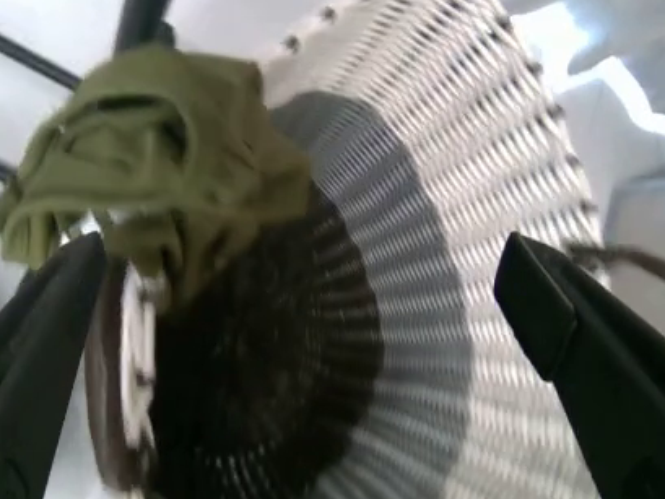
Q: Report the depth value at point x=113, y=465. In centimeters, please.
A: 20.5 cm
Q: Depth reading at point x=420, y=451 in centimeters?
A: 49.8 cm
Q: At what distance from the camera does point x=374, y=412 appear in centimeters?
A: 58.2 cm
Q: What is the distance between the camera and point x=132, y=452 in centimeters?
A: 20.8 cm
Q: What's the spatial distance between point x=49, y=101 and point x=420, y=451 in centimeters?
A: 58.6 cm
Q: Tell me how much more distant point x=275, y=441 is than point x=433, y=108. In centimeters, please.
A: 23.1 cm
